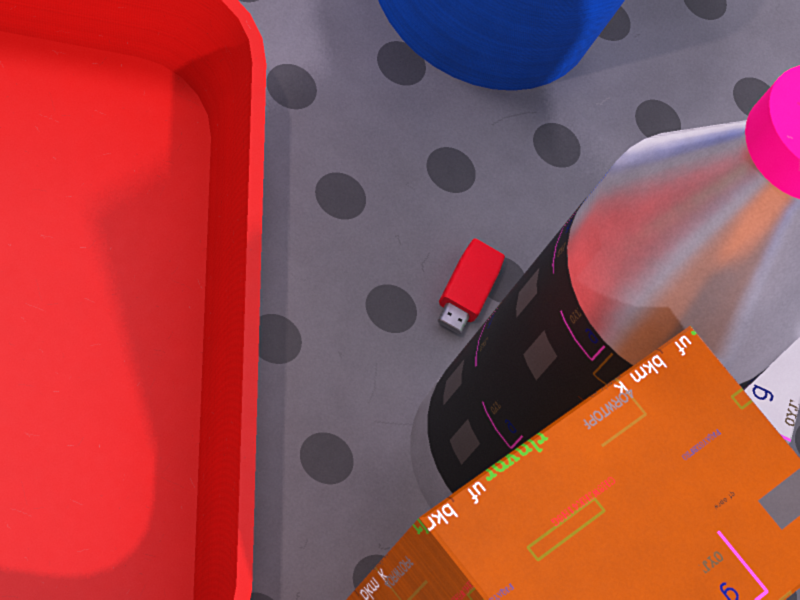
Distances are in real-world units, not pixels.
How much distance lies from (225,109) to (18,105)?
61mm

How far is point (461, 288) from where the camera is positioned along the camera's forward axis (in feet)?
2.662

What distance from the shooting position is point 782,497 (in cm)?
63.5

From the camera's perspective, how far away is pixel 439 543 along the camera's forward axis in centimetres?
59.9

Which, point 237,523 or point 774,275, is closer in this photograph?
point 774,275

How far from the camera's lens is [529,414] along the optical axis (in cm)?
72.0

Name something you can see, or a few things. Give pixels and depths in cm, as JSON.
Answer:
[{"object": "plug", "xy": [469, 285], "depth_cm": 81.3}]

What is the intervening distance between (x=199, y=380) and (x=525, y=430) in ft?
0.337

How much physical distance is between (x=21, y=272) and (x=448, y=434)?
0.130 metres

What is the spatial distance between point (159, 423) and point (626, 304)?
16.0 centimetres

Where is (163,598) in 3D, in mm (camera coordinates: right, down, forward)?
(-65, 82, 736)

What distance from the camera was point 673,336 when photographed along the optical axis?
663 millimetres

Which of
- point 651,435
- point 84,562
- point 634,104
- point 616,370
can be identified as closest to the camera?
point 651,435

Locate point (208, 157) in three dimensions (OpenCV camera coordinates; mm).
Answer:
(-57, -43, 806)

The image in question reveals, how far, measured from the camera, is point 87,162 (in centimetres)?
79.1

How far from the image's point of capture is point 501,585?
1.965ft

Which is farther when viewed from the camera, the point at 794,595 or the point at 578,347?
the point at 794,595

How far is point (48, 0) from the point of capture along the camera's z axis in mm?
788
